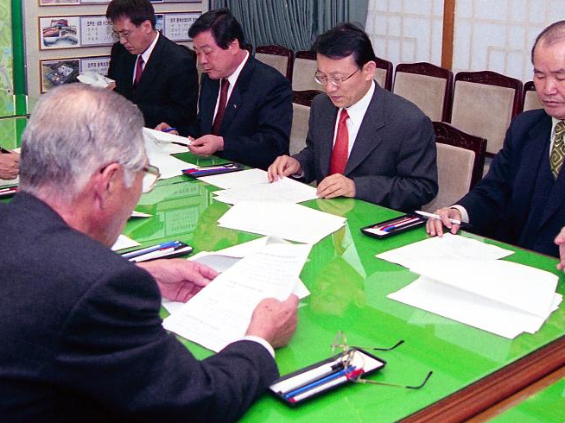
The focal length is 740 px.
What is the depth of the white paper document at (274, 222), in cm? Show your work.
Edge pixels: (228, 209), (338, 230)
Actual size ≈ 34.0 cm
Size in pixels = √((338 - 228)² + (230 - 209)²) = 112 px
Depth = focal length × actual size / size in pixels = 740 × 34.0 / 112 = 224.6 cm
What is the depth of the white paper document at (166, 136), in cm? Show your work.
Edge pixels: (143, 133), (190, 140)
Actual size ≈ 21.6 cm
Size in pixels = √((190 - 143)² + (140 - 133)²) = 48 px
Depth = focal length × actual size / size in pixels = 740 × 21.6 / 48 = 333.0 cm
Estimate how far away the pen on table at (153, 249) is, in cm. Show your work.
Edge pixels: (123, 257), (183, 242)
Actual size ≈ 16.5 cm
Size in pixels = √((183 - 123)² + (257 - 242)²) = 62 px
Depth = focal length × actual size / size in pixels = 740 × 16.5 / 62 = 196.9 cm
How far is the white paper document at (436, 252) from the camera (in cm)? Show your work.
Edge pixels: (376, 255), (513, 252)
Actual size ≈ 37.2 cm
Size in pixels = √((513 - 376)² + (255 - 252)²) = 137 px
Depth = focal length × actual size / size in pixels = 740 × 37.2 / 137 = 200.9 cm
